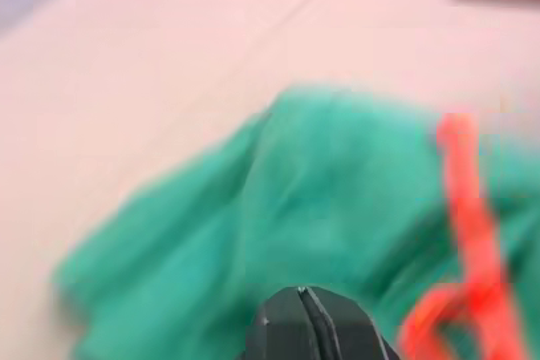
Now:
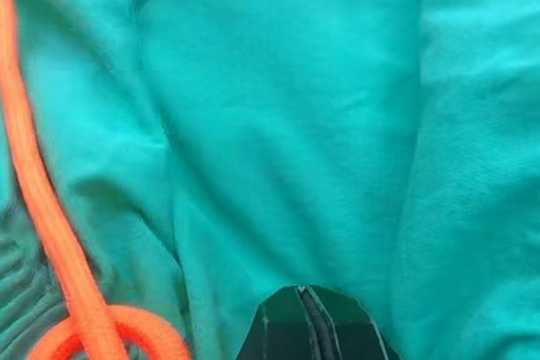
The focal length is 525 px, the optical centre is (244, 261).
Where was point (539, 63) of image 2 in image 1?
out of view
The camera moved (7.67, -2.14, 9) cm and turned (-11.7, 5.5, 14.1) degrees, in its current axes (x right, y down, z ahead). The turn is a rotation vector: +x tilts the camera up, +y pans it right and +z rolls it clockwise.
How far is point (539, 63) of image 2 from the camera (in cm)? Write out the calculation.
Same point in image 1: out of view, so can't triangulate
Depth by eye ≈ 7.4 cm
